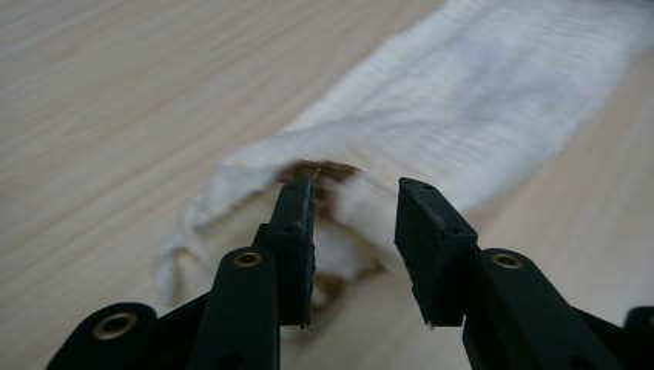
<question>depth of the spot at (261, 184)
A rough figure will do.</question>
<answer>16 cm</answer>
<question>Give me the range from the camera to the spot at (634, 296). A rough figure will do.</question>
<answer>14 cm</answer>
<question>Depth-wise, the spot at (124, 91) or the spot at (76, 299): which comes first?</question>
<answer>The spot at (76, 299)</answer>
<question>How far back from the lens is the spot at (64, 119)? A rough figure will do.</question>
<answer>19 cm</answer>
<question>Given 43 cm, is the spot at (23, 22) nearer the camera than that?</question>
<answer>Yes</answer>
<question>Tell me the distance from the camera to the spot at (207, 68). A rough figure will do.</question>
<answer>21 cm</answer>
<question>dist the spot at (23, 22) to the spot at (261, 184)? A rough figure will do.</question>
<answer>23 cm</answer>
<question>Compute the norm of the vector from the spot at (64, 119) to the spot at (207, 68). A rough figure will do.</question>
<answer>9 cm</answer>
